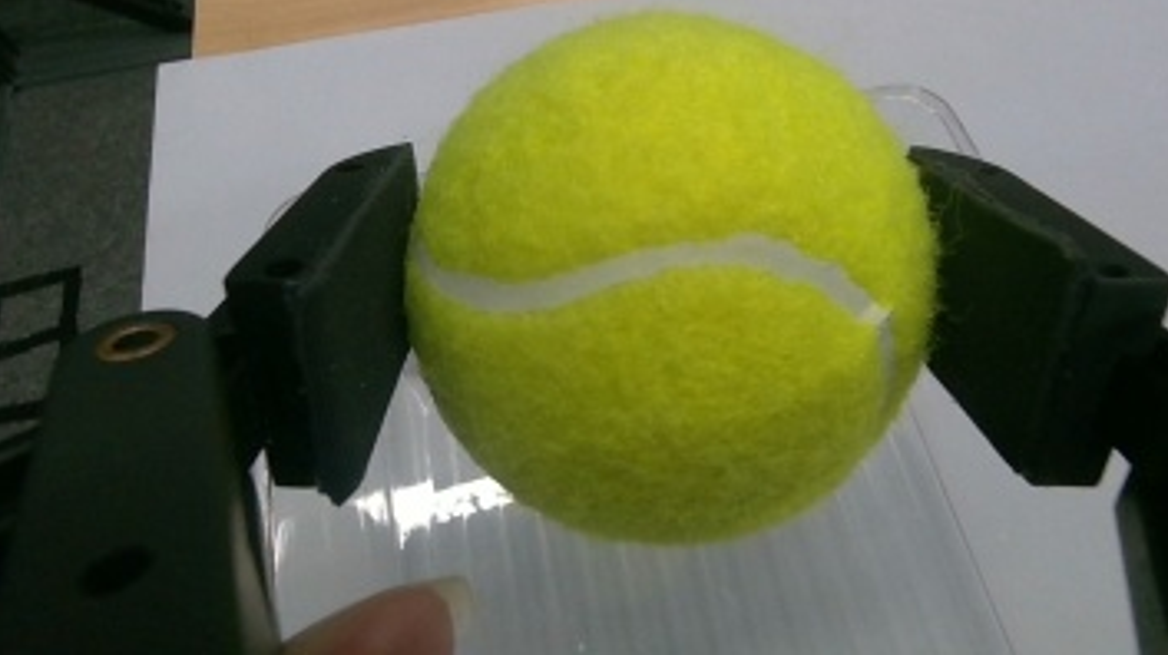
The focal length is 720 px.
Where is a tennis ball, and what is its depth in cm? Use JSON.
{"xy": [673, 249], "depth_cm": 7.8}
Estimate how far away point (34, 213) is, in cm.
103.9
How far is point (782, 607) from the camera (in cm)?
17.8
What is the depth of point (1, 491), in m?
0.067
